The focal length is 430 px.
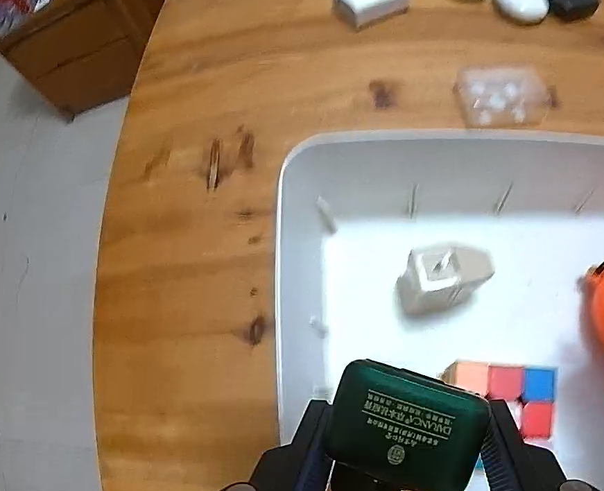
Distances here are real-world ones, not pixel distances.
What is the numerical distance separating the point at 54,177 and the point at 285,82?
50.36 inches

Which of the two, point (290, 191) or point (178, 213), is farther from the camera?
point (178, 213)

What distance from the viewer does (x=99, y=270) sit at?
1.036ft

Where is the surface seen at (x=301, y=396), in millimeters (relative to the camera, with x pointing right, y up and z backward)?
(-2, -71, -194)

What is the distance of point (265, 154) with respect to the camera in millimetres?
316

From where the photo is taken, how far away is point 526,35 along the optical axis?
0.315 metres

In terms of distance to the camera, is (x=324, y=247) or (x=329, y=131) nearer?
(x=324, y=247)

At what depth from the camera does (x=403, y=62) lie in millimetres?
323

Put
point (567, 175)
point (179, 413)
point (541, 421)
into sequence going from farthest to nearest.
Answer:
point (179, 413), point (567, 175), point (541, 421)

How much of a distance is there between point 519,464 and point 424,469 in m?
0.022

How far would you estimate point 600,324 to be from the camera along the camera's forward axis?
20.8 centimetres

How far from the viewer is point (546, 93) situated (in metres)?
0.291

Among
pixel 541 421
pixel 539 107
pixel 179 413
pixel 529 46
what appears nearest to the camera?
pixel 541 421

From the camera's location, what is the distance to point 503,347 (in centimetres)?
23.4

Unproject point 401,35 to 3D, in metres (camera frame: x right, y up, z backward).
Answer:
(0.076, 0.187, -0.335)

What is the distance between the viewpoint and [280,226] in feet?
0.640

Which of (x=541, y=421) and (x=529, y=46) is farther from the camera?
(x=529, y=46)

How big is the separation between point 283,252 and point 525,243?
16.3 centimetres

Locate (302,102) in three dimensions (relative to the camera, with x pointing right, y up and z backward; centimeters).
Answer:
(-0.4, 11.2, -32.6)

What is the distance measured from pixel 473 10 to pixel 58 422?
4.215 ft

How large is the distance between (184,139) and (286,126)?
8.7 centimetres

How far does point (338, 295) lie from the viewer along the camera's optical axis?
0.266 meters

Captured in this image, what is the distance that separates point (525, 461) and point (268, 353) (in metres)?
0.206
